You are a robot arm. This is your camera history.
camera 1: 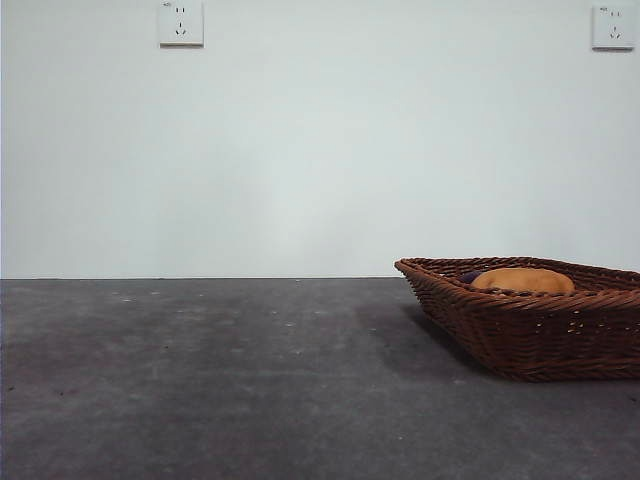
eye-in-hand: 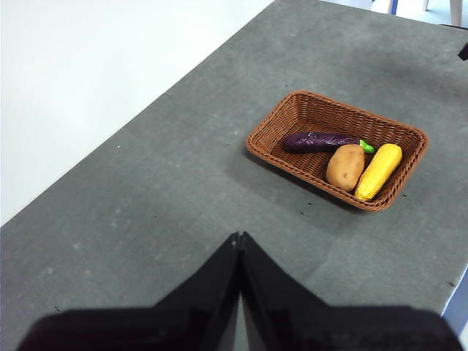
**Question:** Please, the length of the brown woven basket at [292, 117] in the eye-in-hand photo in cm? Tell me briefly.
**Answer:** close to 28.7 cm

